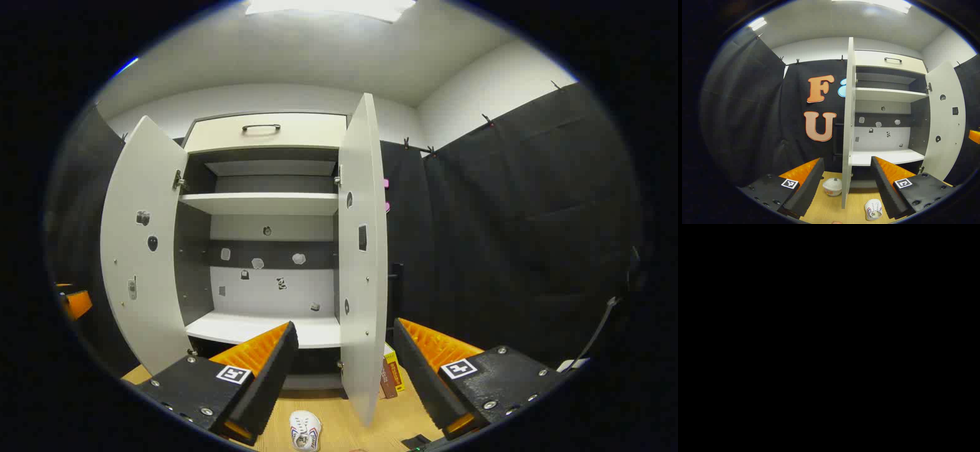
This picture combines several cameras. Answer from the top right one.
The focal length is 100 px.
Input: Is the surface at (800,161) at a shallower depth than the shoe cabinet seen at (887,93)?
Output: No.
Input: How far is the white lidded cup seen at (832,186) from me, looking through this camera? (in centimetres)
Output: 48.6 cm.
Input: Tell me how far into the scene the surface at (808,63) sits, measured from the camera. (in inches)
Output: 43.4 in.
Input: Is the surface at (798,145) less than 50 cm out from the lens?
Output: No.
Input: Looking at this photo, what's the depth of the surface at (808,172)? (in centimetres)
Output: 9.7 cm.
